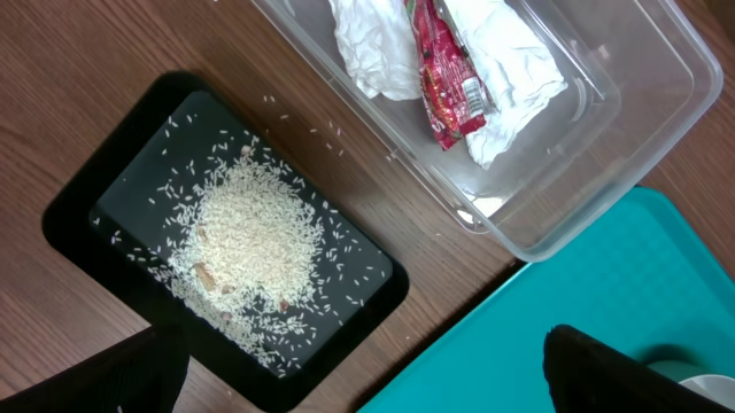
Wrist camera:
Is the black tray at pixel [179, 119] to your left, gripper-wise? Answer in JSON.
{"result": true}

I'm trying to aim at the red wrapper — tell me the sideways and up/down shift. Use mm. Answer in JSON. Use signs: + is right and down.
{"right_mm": 74, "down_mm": -18}

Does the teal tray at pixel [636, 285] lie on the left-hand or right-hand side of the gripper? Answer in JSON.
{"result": "right"}

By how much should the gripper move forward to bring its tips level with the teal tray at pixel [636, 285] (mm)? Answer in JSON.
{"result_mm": 239}

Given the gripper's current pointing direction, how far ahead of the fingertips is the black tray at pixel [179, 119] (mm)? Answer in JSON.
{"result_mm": 260}

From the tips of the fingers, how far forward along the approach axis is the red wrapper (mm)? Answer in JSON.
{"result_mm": 256}

